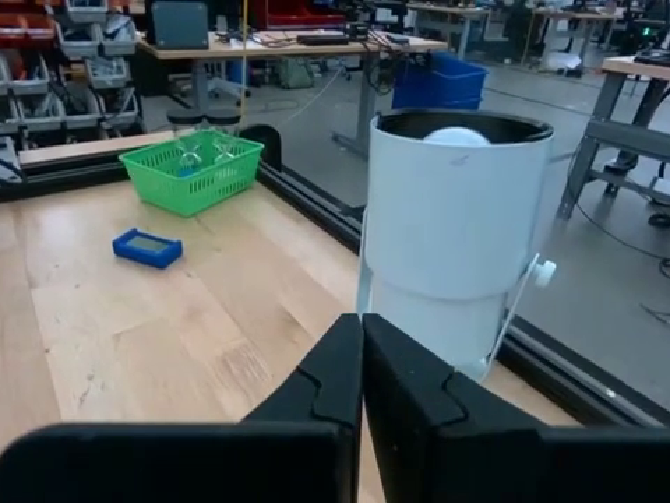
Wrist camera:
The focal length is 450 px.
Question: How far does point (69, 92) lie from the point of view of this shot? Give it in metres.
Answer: 1.962 m, roughly.

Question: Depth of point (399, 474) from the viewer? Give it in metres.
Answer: Estimated at 0.073 m.

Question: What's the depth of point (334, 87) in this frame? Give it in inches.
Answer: Depth: 181.8 in.

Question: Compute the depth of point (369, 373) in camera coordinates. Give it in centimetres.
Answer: I'd say 8.7 cm.

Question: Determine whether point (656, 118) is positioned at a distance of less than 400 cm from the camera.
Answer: Yes

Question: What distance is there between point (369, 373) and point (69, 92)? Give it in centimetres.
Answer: Approximately 233.1 cm.

